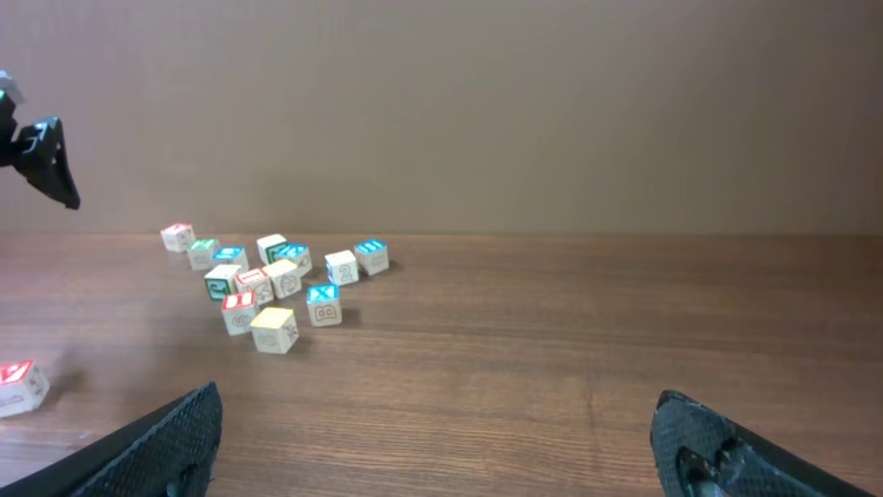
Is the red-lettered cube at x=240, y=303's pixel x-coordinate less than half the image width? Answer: Yes
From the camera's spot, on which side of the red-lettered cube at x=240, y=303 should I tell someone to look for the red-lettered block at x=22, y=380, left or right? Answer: Left
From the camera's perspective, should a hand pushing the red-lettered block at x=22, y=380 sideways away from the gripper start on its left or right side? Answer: Right
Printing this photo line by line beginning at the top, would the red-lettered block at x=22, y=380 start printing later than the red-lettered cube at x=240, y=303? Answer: Yes
